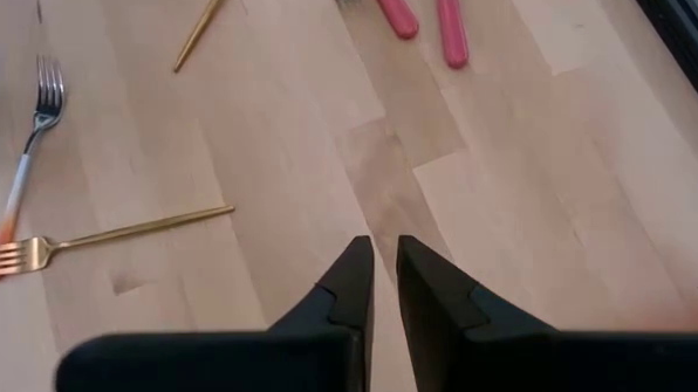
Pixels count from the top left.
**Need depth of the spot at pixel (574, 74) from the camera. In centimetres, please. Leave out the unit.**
31.2

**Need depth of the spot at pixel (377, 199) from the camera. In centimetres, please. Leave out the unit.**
28.6

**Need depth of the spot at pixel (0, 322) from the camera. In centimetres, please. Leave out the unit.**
26.2

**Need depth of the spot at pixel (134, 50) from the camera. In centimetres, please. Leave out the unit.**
31.3

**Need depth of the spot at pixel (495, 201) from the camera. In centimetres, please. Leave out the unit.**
28.6

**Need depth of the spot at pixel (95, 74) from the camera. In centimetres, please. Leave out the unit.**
30.8

